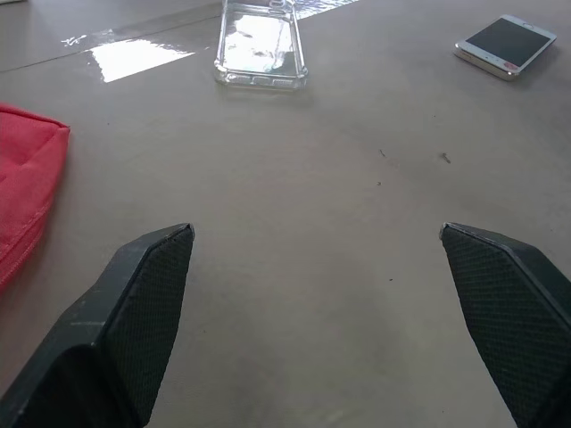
**The spot at pixel <495, 270> closer than 2in to the lens?
a) Yes b) No**
b) No

**The spot at pixel <499, 376> closer than 1in to the lens?
a) No b) Yes**
a) No

**The spot at pixel <126, 150> closer than 5in to the lens?
a) Yes b) No**
b) No

**The spot at pixel <321, 119> closer than 5.8in to the lens?
a) No b) Yes**
a) No

**The spot at pixel <232, 354> closer than 6.9in to the lens?
a) Yes b) No**
a) Yes

**The spot at pixel <392, 212> closer than 3in to the lens?
a) Yes b) No**
b) No

**How much distance separates the camera from the spot at pixel <532, 61>?
a) 28.9in b) 11.4in c) 46.1in d) 18.1in**
b) 11.4in

